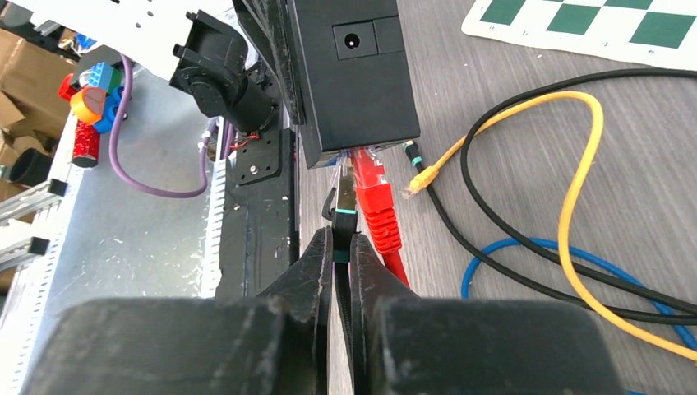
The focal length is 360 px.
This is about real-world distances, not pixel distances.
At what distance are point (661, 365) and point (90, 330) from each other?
32.5cm

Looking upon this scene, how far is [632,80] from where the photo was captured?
31.1cm

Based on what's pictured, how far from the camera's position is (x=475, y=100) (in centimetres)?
37.1

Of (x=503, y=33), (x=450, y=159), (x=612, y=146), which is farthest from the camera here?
(x=503, y=33)

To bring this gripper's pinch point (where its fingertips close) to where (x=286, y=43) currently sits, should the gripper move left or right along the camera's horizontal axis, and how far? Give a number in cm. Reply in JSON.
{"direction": "left", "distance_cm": 2.5}

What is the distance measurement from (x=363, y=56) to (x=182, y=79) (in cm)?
35.7

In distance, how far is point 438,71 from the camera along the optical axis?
405 millimetres

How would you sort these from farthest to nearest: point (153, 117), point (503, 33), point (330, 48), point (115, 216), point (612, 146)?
1. point (153, 117)
2. point (115, 216)
3. point (503, 33)
4. point (612, 146)
5. point (330, 48)

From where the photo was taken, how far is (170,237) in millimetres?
494

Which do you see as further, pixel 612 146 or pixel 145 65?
pixel 145 65

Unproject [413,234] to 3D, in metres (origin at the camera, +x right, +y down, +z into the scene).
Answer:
(0.061, 0.034, 0.347)

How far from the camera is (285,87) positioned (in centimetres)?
16.5

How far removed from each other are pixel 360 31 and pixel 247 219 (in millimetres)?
380

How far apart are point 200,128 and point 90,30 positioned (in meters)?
0.232

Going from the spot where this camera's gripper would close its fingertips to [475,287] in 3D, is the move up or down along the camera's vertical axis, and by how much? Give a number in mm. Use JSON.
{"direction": "down", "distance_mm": 59}

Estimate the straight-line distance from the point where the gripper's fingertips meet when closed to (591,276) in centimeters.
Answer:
20.4

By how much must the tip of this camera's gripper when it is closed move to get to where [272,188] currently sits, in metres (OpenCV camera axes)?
(-0.094, -0.029, 0.296)

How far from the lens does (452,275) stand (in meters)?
0.317

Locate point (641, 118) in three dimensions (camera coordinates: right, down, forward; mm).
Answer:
(246, -67, 297)

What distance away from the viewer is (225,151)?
51.1cm

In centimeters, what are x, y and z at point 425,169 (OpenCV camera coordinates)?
(7.3, -2.8, 34.9)

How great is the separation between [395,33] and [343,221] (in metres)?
0.065

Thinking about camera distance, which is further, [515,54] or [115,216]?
[115,216]

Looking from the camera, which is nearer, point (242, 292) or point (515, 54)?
point (515, 54)

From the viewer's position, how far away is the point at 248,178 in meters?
0.460

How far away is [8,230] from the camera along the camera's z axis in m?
0.703

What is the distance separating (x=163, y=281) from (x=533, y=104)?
480mm
